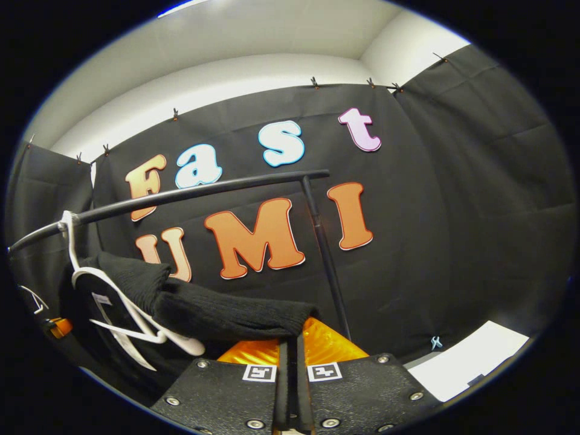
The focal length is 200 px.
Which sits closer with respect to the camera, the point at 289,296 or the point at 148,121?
the point at 289,296

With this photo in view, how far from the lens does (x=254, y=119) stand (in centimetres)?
93.5

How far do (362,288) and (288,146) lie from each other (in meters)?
0.86

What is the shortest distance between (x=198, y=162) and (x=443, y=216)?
137.4 cm

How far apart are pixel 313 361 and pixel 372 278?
2.843 ft

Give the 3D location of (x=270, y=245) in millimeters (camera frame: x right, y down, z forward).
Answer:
(-83, 139, 828)

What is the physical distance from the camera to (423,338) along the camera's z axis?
0.75 metres

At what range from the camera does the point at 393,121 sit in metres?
0.89

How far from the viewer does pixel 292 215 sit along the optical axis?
2.773ft

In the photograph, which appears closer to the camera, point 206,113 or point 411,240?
point 411,240

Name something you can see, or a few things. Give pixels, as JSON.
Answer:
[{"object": "white hanger", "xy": [122, 296]}]

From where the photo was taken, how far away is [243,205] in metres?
0.85

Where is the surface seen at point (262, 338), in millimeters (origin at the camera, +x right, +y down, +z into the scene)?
(-16, 79, 90)

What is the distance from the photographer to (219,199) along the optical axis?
0.84 meters

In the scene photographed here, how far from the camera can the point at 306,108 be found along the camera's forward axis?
0.94 meters

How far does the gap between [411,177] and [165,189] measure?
51.65 inches

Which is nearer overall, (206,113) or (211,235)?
(211,235)

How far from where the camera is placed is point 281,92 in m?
0.97
